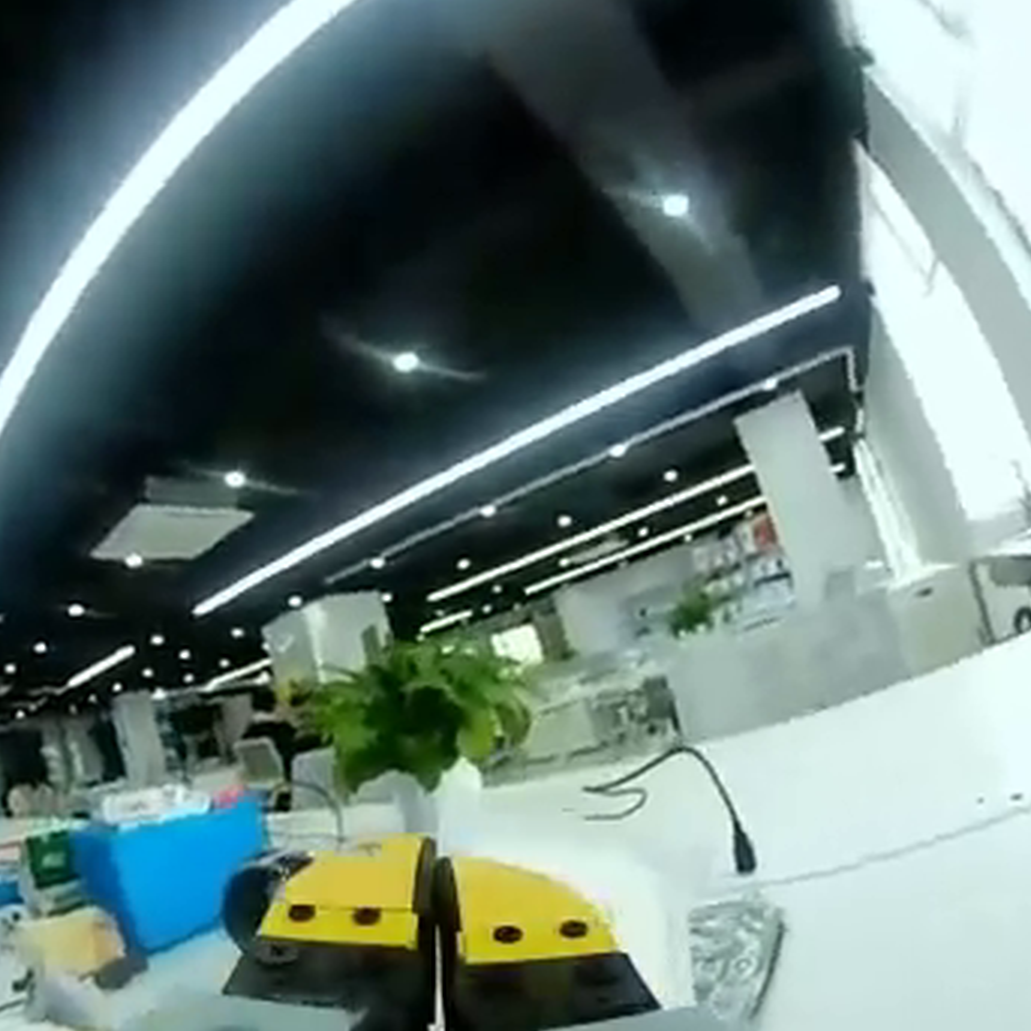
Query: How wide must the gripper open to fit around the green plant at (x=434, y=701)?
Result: Around 19.2 cm
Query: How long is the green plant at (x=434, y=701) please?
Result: Around 29.4 cm
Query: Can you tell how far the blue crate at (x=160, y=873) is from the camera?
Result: Around 60.0 cm
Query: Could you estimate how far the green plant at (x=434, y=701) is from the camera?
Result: Around 86.9 cm
